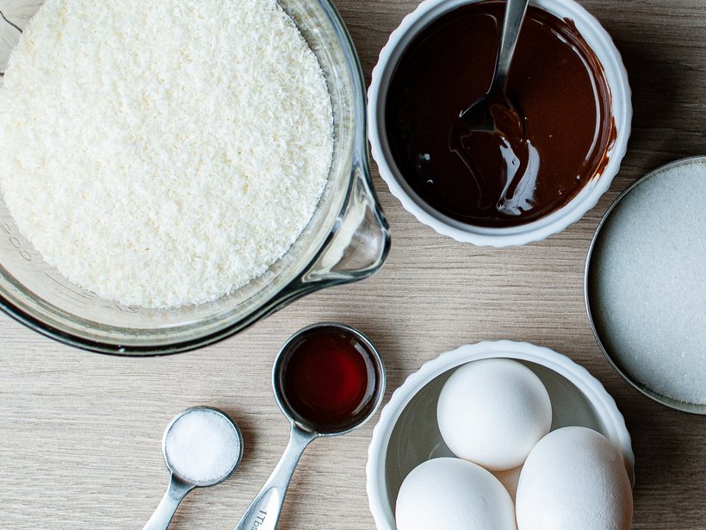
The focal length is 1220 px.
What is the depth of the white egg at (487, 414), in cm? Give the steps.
Opposite edges: (436, 414), (552, 414)
Real size ≈ 4.3 cm
Apparent size = 552 - 436 = 116 px
Distance = focal length · real size / apparent size = 1220 · 4.3 / 116 = 45.2 cm
